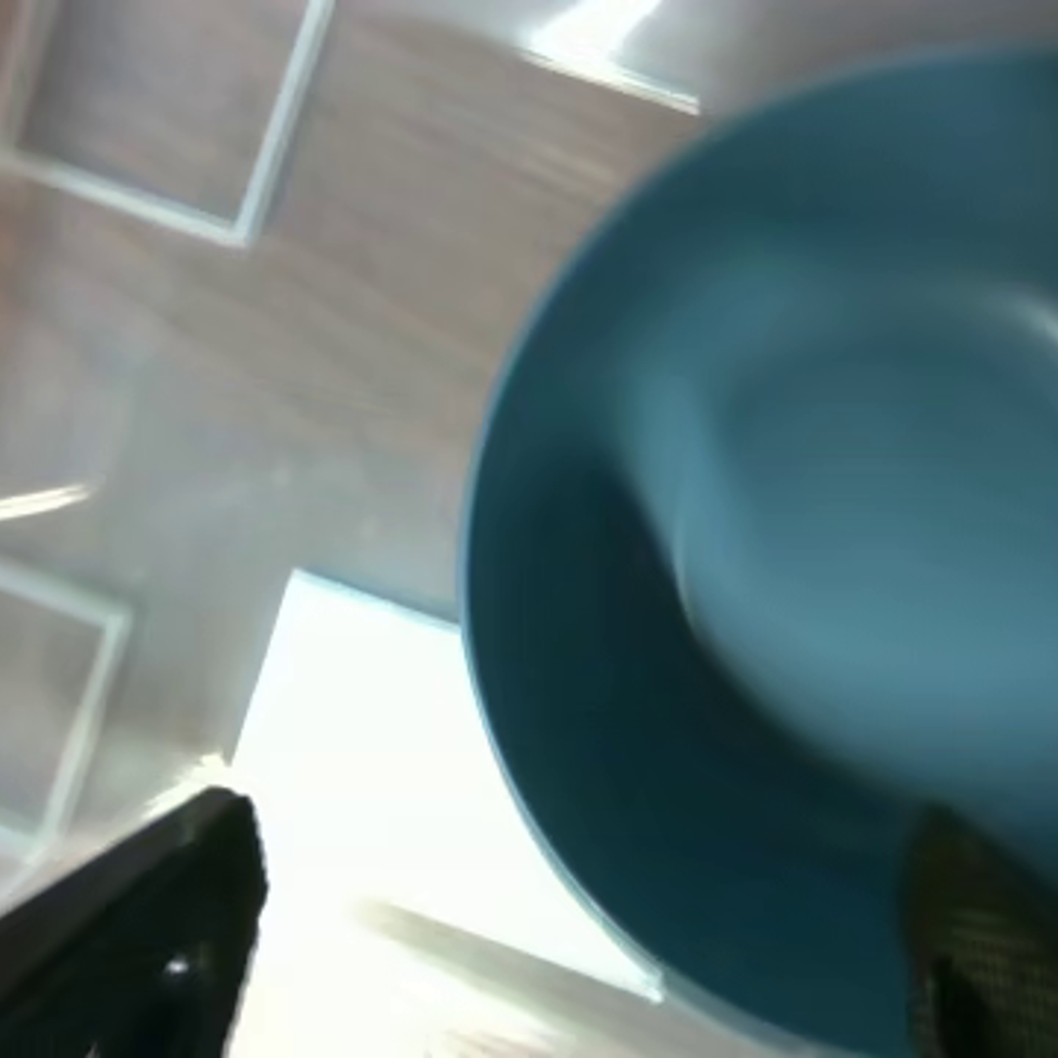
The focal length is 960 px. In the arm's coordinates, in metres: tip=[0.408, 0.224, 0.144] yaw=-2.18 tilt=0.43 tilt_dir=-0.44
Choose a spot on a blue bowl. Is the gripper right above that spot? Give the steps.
Blue bowl: pixel (991, 515)
Going straight down, the gripper lands at: (610, 689)
Offset right in the picture ≈ 0.089 m
Offset up in the picture ≈ 0.038 m
Picture right, in the arm's axes = (cos(yaw), sin(yaw)) = (cos(-2.18), sin(-2.18)) = (-0.572, -0.820)
Picture up, in the arm's axes = (-sin(yaw), cos(yaw)) = (0.820, -0.572)
Move = offset right · picture right + offset up · picture up = 0.089 · (-0.572, -0.820) + 0.038 · (0.820, -0.572) = (-0.020, -0.095) m
Target = tip + move = (0.408, 0.224) + (-0.020, -0.095) = (0.388, 0.129) m
Distance to move = √((-0.020)² + (-0.095)²) = 0.097 m
Lined up (within 0.02 m)? 0.097 ≥ 0.02, so no
